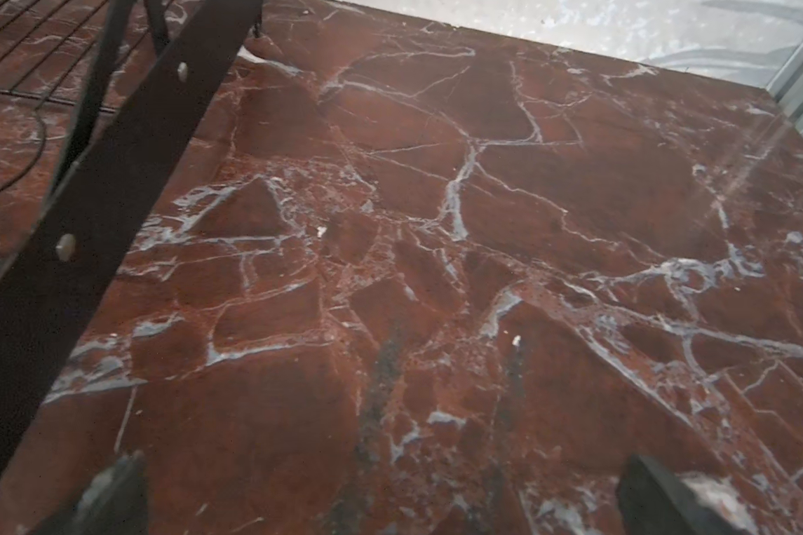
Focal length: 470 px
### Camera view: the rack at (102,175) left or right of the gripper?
left

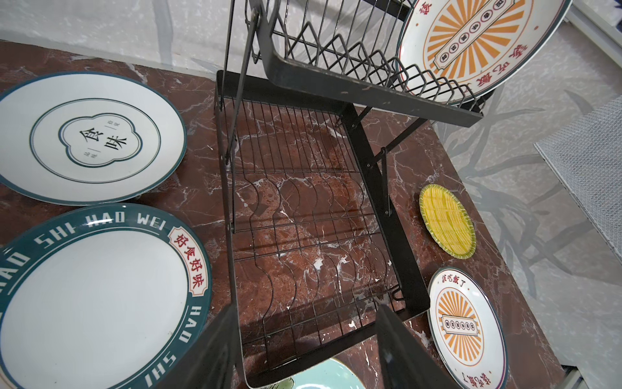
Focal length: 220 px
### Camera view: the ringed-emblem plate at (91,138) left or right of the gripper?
left

